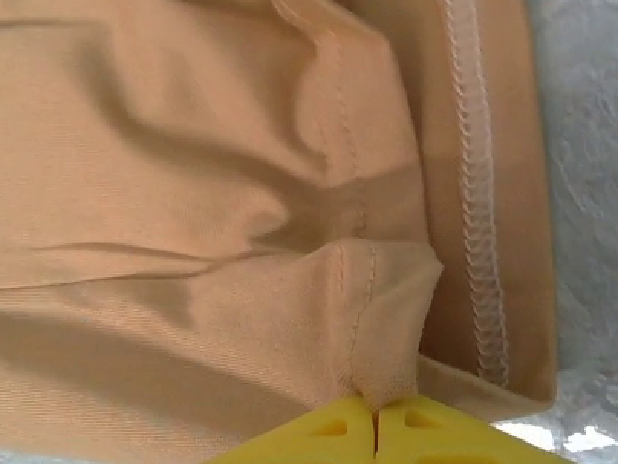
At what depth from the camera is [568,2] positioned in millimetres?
107

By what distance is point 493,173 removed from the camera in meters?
0.115

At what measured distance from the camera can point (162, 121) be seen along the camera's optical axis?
0.136m

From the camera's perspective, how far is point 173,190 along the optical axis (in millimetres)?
135

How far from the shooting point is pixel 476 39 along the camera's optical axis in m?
0.113

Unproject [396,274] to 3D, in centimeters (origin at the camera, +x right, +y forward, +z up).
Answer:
(1.6, 10.7, -0.8)

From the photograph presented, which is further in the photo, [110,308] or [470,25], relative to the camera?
[110,308]

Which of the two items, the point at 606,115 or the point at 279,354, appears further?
the point at 279,354

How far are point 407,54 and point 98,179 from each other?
0.076 metres

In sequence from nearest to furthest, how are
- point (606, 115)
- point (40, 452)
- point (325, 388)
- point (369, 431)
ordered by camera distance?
1. point (369, 431)
2. point (606, 115)
3. point (325, 388)
4. point (40, 452)

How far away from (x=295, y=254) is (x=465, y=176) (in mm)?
40

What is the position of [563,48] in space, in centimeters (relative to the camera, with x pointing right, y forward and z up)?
(4.9, 10.9, 3.5)

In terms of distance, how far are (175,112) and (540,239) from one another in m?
0.083

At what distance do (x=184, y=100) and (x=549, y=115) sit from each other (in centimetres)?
7.7

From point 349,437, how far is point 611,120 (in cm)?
7.6

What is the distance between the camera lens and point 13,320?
159mm

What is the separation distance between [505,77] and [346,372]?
0.064 m

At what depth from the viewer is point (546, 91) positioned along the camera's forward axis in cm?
11.1

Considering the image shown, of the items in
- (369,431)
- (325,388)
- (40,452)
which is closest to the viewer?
(369,431)

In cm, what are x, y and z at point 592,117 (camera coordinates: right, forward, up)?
(5.4, 10.9, 2.2)

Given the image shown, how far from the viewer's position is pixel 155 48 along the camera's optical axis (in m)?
0.133

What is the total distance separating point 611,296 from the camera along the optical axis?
0.367ft

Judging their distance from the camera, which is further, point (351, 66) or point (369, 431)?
point (351, 66)
